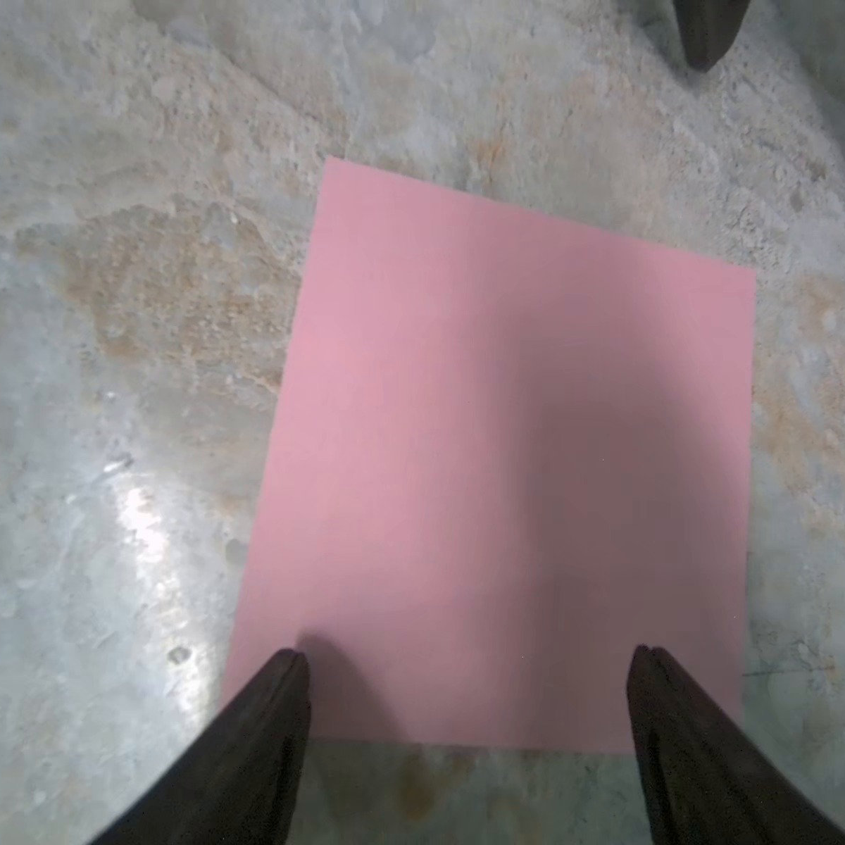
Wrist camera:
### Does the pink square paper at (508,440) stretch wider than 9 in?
nope

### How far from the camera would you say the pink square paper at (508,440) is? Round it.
12 cm

